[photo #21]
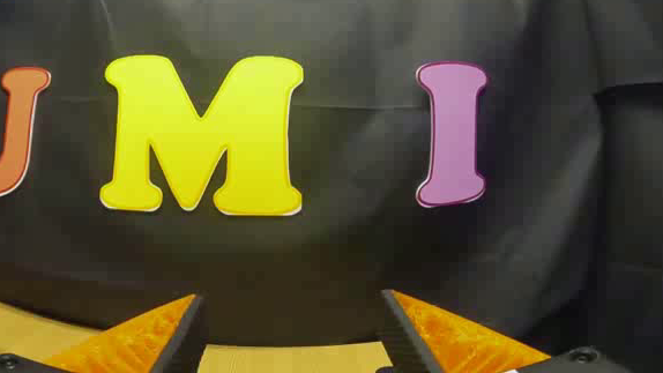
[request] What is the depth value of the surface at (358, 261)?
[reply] It's 0.663 m away.
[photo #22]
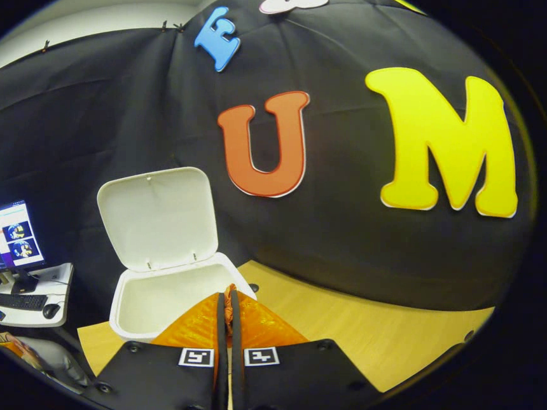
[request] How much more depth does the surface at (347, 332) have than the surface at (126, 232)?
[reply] It's 0.120 m farther away.
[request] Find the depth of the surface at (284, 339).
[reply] Roughly 0.081 m from the viewpoint.
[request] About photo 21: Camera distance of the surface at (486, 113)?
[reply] Approximately 0.690 m.
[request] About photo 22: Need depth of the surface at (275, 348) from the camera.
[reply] Roughly 0.067 m from the viewpoint.
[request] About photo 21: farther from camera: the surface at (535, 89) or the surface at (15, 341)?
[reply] The more distant is the surface at (535, 89).
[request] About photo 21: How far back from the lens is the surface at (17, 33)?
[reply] I'd say 0.472 m.
